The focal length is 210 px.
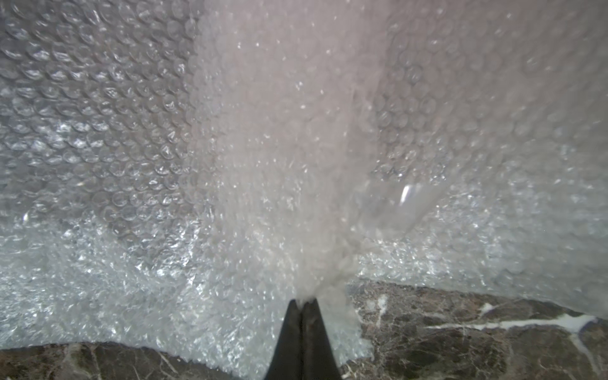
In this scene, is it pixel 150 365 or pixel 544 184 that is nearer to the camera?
pixel 544 184

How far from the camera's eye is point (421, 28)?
0.124m

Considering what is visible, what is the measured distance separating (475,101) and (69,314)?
35.3 centimetres

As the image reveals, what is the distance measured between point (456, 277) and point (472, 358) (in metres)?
0.074

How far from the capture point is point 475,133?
5.02 inches

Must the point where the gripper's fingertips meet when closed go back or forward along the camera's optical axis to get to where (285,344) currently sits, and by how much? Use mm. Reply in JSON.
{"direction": "back", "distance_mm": 27}

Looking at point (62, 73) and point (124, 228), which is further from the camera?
point (124, 228)

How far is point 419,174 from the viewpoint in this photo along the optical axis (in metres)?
0.139

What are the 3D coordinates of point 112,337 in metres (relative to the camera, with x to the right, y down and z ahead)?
(-0.179, 0.131, 0.201)

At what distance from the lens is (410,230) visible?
150mm

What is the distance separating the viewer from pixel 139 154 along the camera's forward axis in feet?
0.487

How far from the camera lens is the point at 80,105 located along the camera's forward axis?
0.454 ft

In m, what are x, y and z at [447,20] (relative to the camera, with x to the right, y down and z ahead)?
(0.083, -0.090, 0.122)

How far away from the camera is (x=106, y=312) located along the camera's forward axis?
0.190 meters

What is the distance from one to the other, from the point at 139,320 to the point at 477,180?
28.6 centimetres

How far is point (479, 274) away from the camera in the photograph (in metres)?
0.150

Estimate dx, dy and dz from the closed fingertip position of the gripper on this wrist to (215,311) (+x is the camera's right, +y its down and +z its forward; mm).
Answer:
(-73, 44, 82)

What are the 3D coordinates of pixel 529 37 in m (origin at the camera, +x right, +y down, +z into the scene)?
(0.128, -0.079, 0.119)

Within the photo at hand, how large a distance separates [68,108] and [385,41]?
20.4cm

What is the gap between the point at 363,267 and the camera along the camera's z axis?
0.167m

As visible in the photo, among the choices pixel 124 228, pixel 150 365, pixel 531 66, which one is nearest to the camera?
pixel 531 66

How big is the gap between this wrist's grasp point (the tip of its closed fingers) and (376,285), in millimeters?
100

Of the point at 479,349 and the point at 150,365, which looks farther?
the point at 150,365

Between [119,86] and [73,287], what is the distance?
0.539ft

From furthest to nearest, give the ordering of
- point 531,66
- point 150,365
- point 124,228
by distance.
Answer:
1. point 150,365
2. point 124,228
3. point 531,66

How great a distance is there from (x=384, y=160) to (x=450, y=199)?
4.9 centimetres

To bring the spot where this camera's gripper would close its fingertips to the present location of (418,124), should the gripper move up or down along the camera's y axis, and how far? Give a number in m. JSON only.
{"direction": "up", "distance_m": 0.088}
